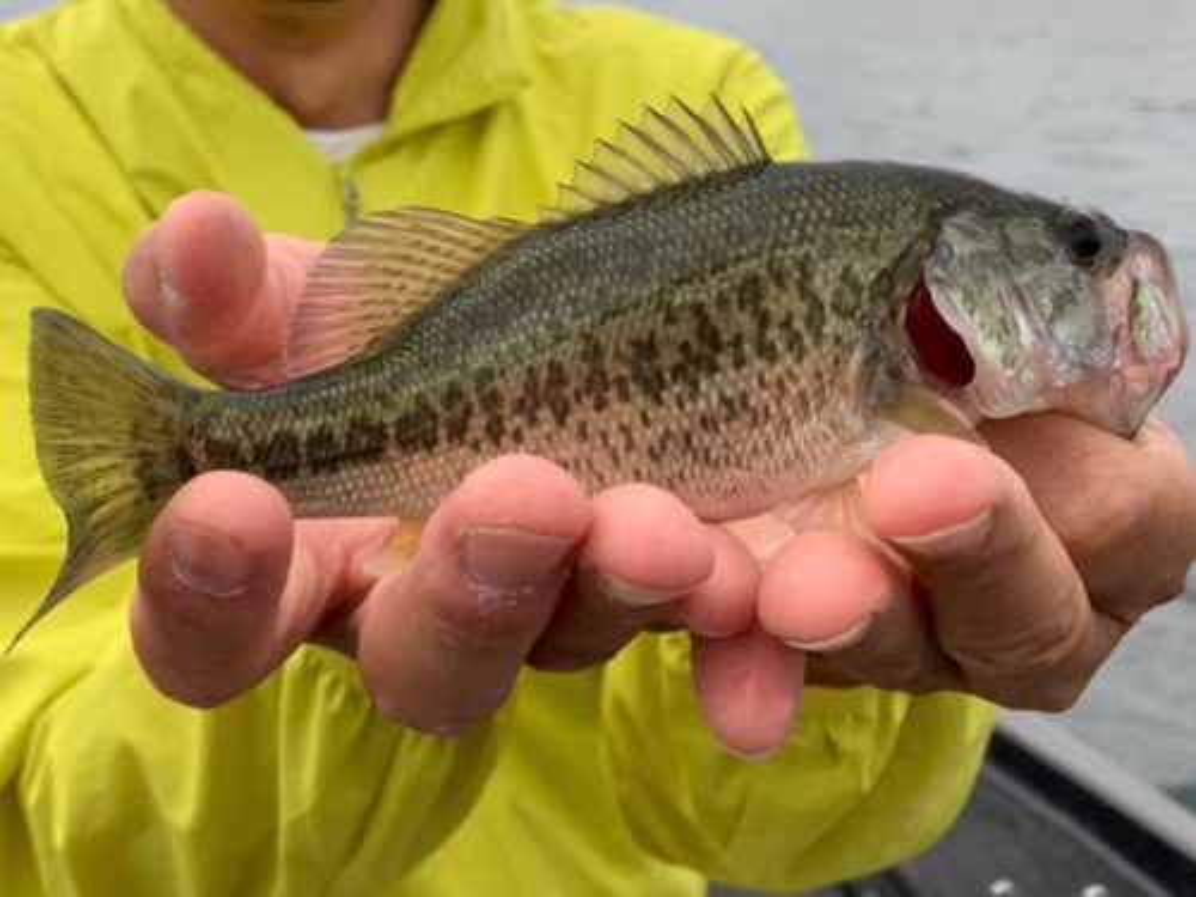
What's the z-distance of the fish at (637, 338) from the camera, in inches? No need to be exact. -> ~14 in
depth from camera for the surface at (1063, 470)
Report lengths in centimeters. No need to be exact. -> ~35 cm
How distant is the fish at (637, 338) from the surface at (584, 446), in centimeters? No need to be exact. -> ~2 cm
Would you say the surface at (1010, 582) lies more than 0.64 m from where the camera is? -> no
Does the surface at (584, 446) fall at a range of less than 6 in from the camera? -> no
